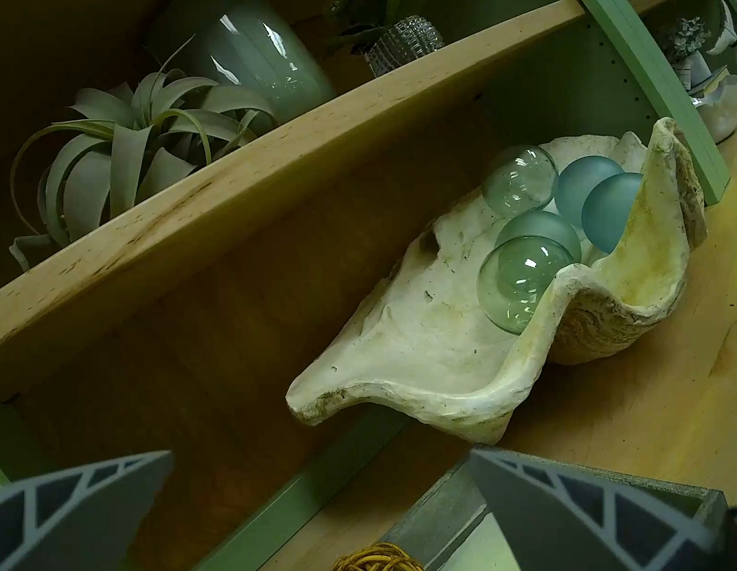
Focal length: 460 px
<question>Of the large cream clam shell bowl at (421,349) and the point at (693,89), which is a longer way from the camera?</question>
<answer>The point at (693,89).</answer>
